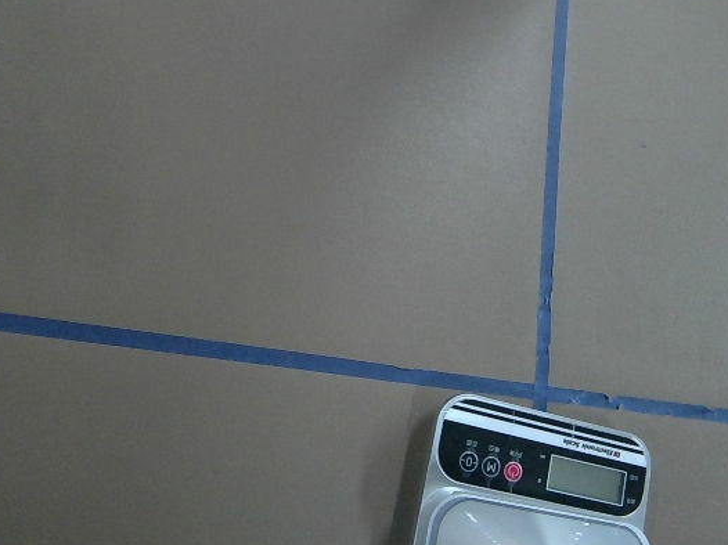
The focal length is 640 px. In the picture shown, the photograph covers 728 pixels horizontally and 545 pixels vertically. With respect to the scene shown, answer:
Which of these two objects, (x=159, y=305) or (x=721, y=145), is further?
(x=721, y=145)

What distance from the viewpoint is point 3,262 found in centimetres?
34.9

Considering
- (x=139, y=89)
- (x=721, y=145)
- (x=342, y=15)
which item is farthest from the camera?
(x=721, y=145)

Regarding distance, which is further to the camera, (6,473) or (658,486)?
(658,486)

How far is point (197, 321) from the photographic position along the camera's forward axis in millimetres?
372

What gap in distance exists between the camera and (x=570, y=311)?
0.437 m

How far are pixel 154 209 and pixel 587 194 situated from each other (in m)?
0.291

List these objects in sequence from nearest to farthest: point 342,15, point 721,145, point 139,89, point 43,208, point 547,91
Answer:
point 43,208 → point 139,89 → point 342,15 → point 547,91 → point 721,145

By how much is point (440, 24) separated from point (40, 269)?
0.985 feet

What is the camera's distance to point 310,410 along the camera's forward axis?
1.249 ft

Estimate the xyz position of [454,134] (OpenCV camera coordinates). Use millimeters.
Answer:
(61, -93, 434)

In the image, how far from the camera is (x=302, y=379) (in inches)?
15.05

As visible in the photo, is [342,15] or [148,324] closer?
[148,324]

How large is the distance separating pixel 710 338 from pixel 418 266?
226mm

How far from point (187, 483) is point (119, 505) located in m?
0.037

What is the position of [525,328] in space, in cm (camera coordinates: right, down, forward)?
(10.6, 3.7, 42.6)

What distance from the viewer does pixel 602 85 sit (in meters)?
0.472

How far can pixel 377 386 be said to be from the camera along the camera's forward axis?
39.4 centimetres

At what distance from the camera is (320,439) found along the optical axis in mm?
380

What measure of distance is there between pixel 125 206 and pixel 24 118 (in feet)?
0.244

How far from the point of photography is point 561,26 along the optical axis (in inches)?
18.50

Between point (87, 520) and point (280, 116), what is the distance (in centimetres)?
25.7

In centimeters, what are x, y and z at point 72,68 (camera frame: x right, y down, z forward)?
(-17.0, -11.9, 37.5)
